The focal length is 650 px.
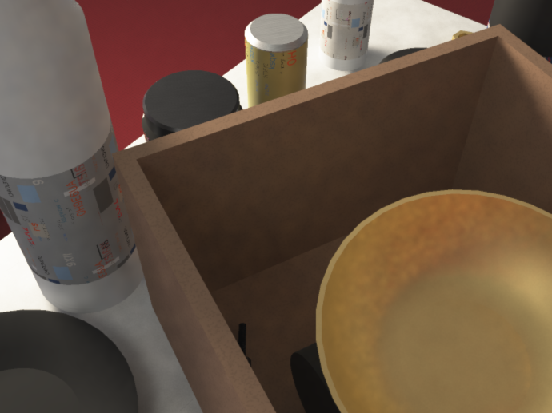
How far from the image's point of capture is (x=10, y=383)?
0.477m

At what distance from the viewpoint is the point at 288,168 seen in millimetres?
465

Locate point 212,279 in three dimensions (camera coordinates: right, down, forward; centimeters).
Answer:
(-5.0, 5.7, 51.5)

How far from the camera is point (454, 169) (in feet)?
1.901

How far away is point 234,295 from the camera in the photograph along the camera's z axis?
0.526m

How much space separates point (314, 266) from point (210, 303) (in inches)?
9.05

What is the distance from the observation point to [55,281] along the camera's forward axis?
489 millimetres

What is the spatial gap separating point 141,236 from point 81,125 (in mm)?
76

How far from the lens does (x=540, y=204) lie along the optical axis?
498 millimetres

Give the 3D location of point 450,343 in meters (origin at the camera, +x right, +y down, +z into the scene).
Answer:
(0.102, 0.081, 0.381)

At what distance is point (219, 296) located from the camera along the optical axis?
20.67 inches

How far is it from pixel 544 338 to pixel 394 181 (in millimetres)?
199

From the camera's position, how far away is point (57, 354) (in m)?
0.486

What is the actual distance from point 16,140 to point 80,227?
8.6 centimetres

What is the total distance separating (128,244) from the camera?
49.9cm

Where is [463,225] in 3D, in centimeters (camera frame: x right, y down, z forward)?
(11.5, 1.2, 39.9)

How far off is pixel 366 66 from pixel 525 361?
0.435 metres

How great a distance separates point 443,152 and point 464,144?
0.88 inches
